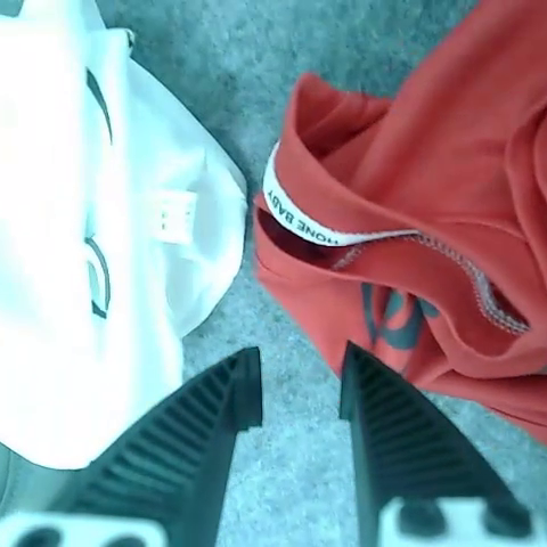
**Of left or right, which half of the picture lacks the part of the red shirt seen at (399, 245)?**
left

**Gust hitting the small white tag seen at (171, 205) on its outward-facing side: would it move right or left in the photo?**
right

